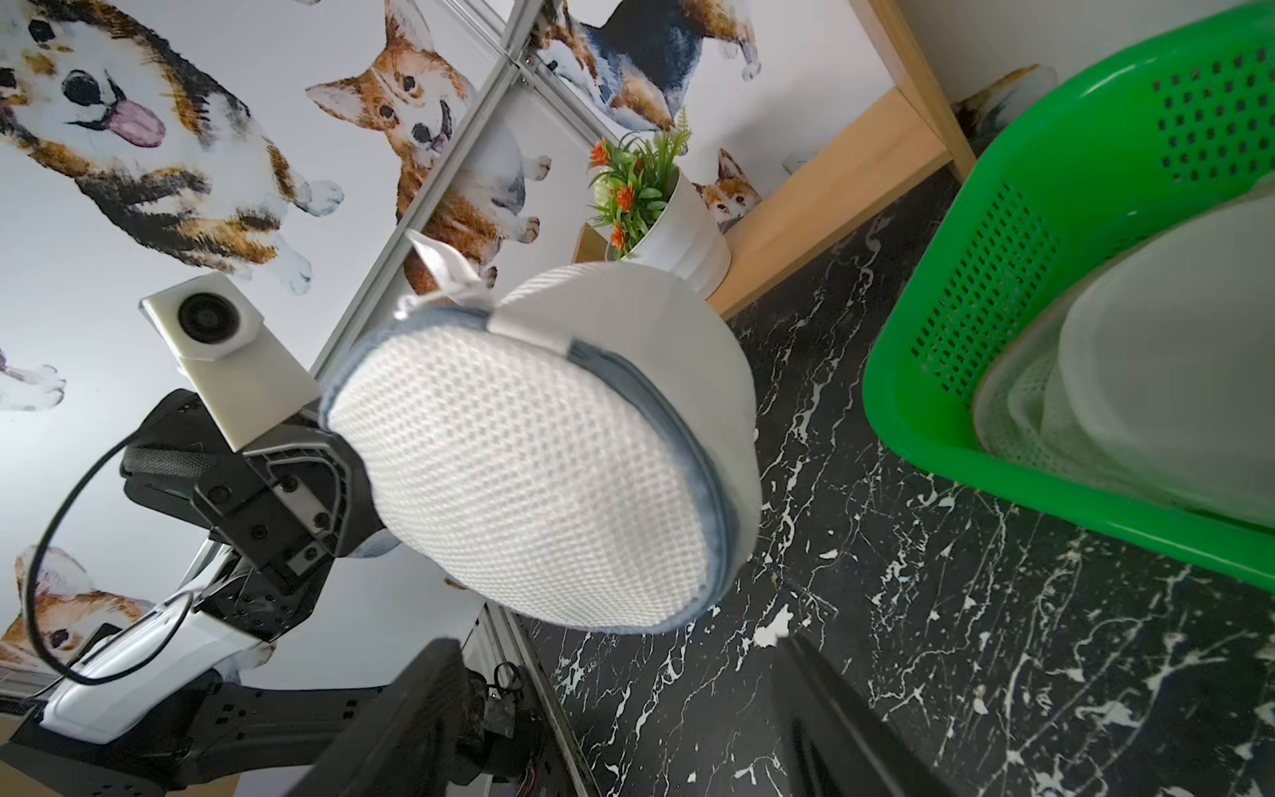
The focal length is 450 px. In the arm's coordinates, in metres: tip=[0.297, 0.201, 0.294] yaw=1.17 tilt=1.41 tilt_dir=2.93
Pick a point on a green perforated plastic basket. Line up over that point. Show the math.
Green perforated plastic basket: pixel (1149, 139)
Spot straight below the gripper: below the image
Offset right in the image ≈ 0.245 m
Offset up in the image ≈ 0.278 m
Image right, in the arm's axes = (cos(yaw), sin(yaw)) = (cos(1.17), sin(1.17)) = (0.390, 0.921)
Image up, in the arm's axes = (-sin(yaw), cos(yaw)) = (-0.921, 0.390)
Move = offset right × image right + offset up × image up = 0.245 × (0.390, 0.921) + 0.278 × (-0.921, 0.390) = (-0.160, 0.334) m
New position = tip + move = (0.297, 0.201) + (-0.160, 0.334) = (0.137, 0.535) m
Length of the move = √((-0.160)² + 0.334²) = 0.370 m
Lined up before the move (within 0.02 m)? 0.370 ≥ 0.02, so no
